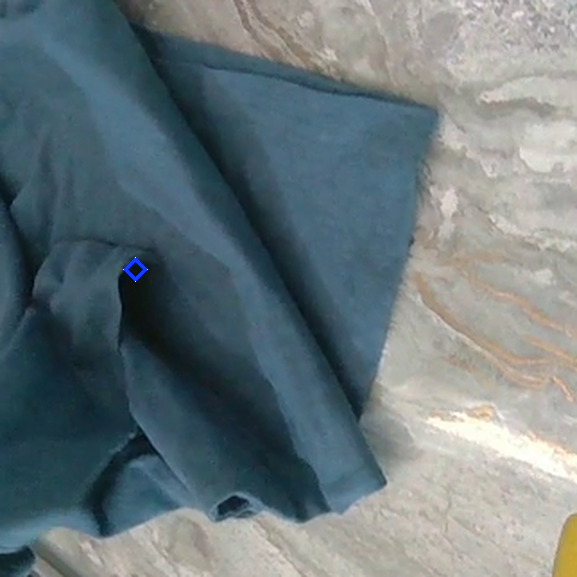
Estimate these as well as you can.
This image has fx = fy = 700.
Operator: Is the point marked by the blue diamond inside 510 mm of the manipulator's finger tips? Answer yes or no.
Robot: yes
